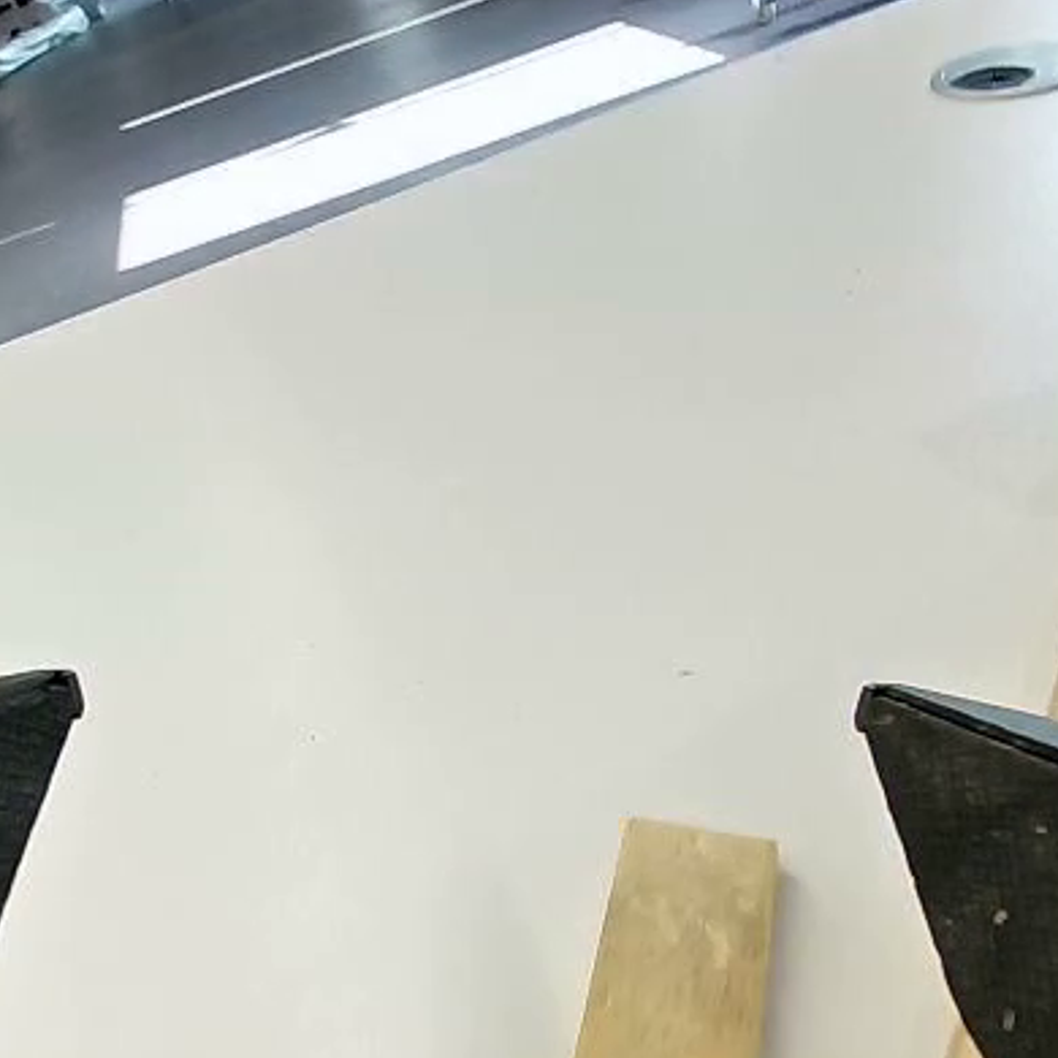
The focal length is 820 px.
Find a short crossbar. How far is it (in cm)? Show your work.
Position in the image: (665, 1034)
Edge pixels: (582, 1019), (762, 1042)
Size in pixels = sqrt((762 - 582)**2 + (1042 - 1019)**2) = 181 px
Physical size ~ 2.6 cm
Depth = focal length * physical size / size in pixels = 820 * 2.6 / 181 = 11.8 cm
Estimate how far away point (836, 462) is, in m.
0.203
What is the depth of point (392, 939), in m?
0.153
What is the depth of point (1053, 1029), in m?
0.066
